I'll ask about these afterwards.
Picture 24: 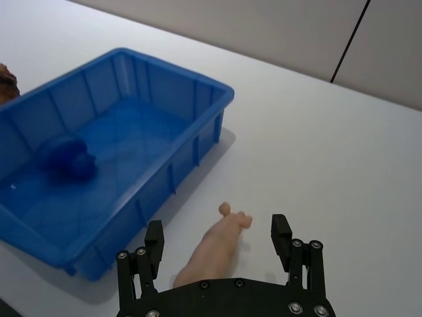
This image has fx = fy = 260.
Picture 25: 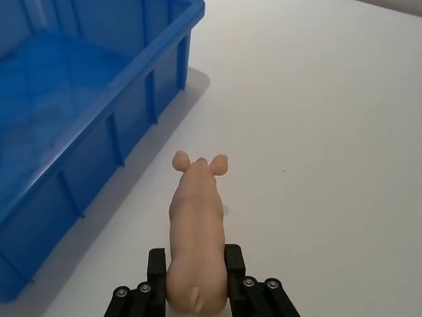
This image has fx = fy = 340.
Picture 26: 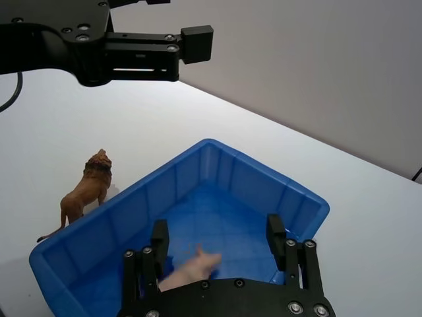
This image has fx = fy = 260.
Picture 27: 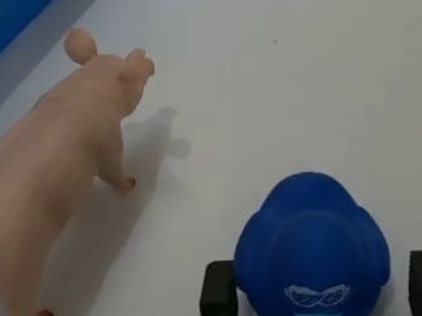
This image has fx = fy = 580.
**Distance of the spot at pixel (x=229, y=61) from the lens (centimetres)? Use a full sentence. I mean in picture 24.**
The spot at pixel (x=229, y=61) lies at roughly 48.6 cm from the camera.

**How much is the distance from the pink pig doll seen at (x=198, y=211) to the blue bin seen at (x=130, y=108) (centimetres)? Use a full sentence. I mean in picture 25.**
The 3D distance between the pink pig doll seen at (x=198, y=211) and the blue bin seen at (x=130, y=108) comes to 8.6 cm.

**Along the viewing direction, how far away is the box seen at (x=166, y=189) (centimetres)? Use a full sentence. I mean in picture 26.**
The distance from the camera to the box seen at (x=166, y=189) comes out to 31.8 cm.

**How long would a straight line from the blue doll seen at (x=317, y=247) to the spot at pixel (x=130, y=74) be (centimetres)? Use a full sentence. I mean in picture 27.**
The straight-line distance between the blue doll seen at (x=317, y=247) and the spot at pixel (x=130, y=74) is 8.4 cm.

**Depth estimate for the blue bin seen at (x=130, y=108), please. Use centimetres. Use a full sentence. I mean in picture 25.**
The blue bin seen at (x=130, y=108) sits 21.3 cm from the camera.

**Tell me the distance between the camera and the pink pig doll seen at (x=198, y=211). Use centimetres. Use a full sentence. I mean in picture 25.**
Along the camera's viewing axis, the pink pig doll seen at (x=198, y=211) is 16.8 cm out.

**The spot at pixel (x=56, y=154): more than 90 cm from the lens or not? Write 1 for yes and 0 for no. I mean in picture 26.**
0

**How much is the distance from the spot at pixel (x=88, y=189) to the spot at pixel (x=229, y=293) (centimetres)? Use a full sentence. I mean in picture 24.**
The real-world distance between the spot at pixel (x=88, y=189) and the spot at pixel (x=229, y=293) is approximately 21.7 cm.

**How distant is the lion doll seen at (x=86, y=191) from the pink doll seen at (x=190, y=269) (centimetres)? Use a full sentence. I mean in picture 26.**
Taking depth into account, the pink doll seen at (x=190, y=269) and the lion doll seen at (x=86, y=191) are 15.1 cm apart.

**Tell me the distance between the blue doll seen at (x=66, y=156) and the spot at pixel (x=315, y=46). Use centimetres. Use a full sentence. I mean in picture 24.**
The segment joining the blue doll seen at (x=66, y=156) and the spot at pixel (x=315, y=46) has a length of 42.2 cm.

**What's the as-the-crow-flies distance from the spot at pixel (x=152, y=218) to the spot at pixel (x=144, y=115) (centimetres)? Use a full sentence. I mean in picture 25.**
Taking depth into account, the spot at pixel (x=152, y=218) and the spot at pixel (x=144, y=115) are 7.5 cm apart.

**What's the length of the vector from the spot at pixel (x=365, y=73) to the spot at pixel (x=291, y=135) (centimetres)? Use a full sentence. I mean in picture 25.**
distance from the spot at pixel (x=365, y=73) to the spot at pixel (x=291, y=135) is roughly 12.1 cm

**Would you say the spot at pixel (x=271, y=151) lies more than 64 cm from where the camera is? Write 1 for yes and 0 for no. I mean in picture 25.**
0

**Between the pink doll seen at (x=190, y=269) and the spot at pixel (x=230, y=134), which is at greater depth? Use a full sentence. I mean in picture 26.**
As for the pink doll seen at (x=190, y=269) and the spot at pixel (x=230, y=134), the farther away is the spot at pixel (x=230, y=134).

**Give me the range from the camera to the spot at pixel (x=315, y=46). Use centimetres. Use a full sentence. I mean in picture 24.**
The distance from the camera to the spot at pixel (x=315, y=46) is 44.5 cm.

